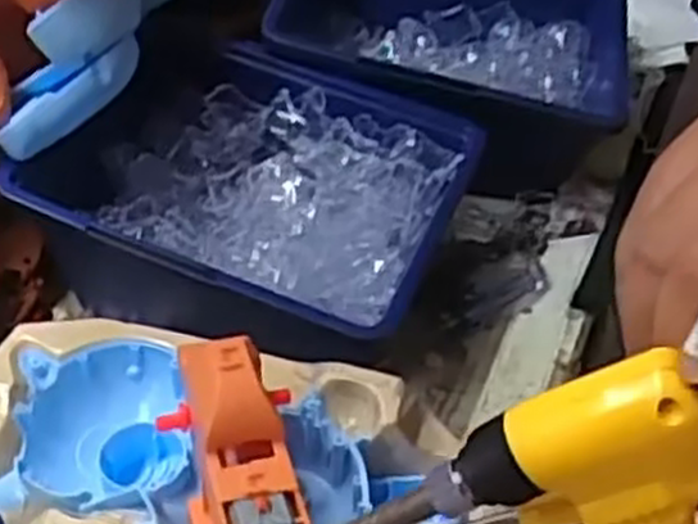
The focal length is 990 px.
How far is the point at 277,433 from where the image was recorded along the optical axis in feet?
0.91

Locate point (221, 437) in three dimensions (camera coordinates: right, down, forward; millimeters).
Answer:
(-36, 49, 273)

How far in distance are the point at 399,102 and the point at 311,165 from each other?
0.152 ft

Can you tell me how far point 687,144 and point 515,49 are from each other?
312 mm

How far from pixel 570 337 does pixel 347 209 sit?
0.358 feet

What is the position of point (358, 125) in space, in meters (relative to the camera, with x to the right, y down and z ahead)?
(0.002, -0.059, 0.455)

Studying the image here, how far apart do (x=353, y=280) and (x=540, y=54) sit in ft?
0.65

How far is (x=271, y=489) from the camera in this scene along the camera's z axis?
0.869 feet

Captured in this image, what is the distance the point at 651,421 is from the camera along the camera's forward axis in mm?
201

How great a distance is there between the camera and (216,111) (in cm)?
46.4

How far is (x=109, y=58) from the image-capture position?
385mm

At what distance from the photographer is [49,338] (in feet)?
1.15

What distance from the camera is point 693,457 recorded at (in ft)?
0.69

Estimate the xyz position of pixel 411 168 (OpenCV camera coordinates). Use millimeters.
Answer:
(25, -38, 439)

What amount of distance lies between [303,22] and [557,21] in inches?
5.19

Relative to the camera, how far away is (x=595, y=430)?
20.5cm

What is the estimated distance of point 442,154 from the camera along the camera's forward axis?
1.467 feet

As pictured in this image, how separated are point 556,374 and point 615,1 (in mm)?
223
